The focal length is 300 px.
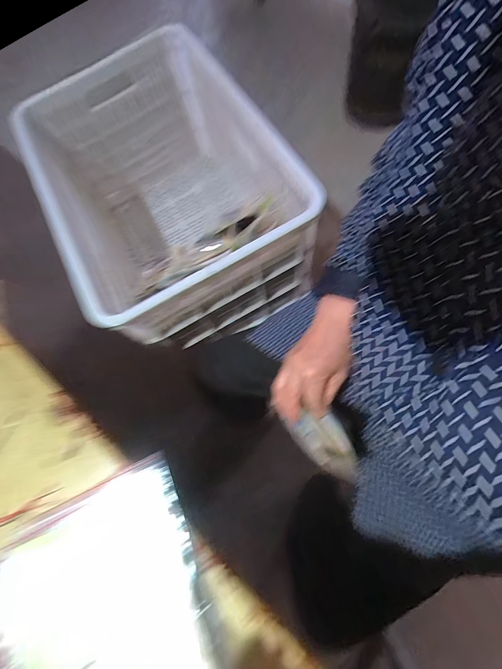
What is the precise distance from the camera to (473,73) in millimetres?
186

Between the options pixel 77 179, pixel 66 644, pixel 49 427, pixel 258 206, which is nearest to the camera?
pixel 66 644

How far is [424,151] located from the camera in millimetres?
216

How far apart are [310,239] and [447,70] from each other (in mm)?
361

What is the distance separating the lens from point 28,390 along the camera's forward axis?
33.9 cm

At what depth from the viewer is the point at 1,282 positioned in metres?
1.285

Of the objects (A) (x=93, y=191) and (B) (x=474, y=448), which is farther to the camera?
(A) (x=93, y=191)

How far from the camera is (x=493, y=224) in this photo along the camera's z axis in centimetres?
16.0

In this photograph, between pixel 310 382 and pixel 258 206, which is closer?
pixel 310 382

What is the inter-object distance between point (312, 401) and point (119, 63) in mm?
866

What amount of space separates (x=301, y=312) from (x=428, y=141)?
33.5 cm

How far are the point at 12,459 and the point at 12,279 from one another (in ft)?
4.265

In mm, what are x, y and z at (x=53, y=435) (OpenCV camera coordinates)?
(-212, 108, 317)

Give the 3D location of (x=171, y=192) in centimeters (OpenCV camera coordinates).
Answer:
(-24.5, -43.5, 93.2)

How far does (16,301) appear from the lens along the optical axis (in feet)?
4.495

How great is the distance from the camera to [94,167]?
0.821 meters

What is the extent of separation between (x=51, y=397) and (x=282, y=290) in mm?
479

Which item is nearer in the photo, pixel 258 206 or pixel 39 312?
pixel 258 206

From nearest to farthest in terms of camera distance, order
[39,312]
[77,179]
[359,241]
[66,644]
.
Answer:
1. [66,644]
2. [359,241]
3. [77,179]
4. [39,312]

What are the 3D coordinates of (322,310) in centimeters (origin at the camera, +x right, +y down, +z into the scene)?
(8.9, -3.0, 36.7)

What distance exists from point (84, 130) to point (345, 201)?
85.3cm

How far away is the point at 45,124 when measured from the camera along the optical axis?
665mm

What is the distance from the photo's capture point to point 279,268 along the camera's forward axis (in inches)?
22.98
